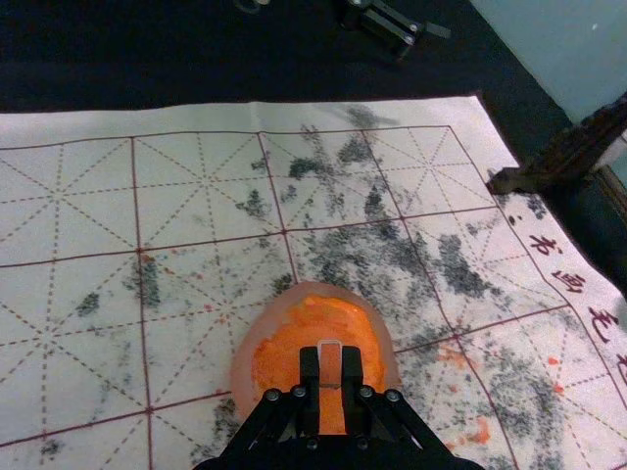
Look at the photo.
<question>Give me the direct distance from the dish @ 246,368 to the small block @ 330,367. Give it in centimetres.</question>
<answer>7.7 centimetres</answer>
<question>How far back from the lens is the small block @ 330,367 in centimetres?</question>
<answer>15.0 centimetres</answer>
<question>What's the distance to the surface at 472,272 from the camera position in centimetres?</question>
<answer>29.6 centimetres</answer>
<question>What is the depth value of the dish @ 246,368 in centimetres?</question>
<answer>21.0 centimetres</answer>
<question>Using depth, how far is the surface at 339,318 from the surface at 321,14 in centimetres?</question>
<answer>37.3 centimetres</answer>
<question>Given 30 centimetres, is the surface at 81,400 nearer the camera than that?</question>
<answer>yes</answer>
